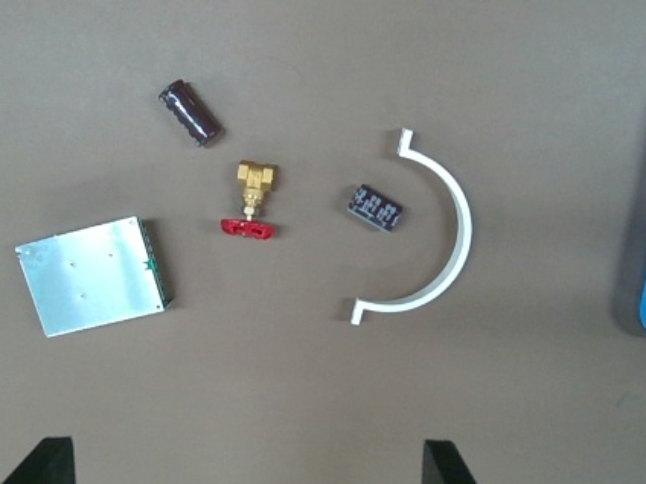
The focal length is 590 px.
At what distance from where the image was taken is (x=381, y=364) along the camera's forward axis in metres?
0.629

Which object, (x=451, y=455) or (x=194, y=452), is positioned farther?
(x=194, y=452)

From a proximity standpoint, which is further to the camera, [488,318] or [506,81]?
[488,318]

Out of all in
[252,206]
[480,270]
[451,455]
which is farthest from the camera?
[480,270]

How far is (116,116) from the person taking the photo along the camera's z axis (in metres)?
0.580

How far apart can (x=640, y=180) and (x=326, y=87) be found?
0.320 meters

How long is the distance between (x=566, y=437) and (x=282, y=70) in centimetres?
48.7

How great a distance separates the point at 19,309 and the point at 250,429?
0.284 metres

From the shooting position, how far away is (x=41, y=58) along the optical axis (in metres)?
0.569

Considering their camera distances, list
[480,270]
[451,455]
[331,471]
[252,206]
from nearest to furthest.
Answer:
[451,455]
[252,206]
[480,270]
[331,471]

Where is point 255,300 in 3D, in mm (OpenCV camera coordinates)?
(-72, 62, 616)

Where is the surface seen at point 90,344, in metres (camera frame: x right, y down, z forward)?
(-0.253, 0.112, 0.624)

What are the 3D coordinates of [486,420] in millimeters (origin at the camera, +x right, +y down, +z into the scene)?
(175, 192, 642)

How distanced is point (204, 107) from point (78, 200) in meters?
0.164

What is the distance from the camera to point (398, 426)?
64.3cm

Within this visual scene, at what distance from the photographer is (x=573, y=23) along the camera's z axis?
0.568 m

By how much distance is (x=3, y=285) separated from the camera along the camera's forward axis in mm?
611

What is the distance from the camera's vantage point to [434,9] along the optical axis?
565 millimetres

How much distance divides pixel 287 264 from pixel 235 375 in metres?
0.136

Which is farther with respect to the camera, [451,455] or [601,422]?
[601,422]

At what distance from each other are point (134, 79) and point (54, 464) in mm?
505

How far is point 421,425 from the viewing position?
2.109ft

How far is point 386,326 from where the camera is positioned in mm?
622
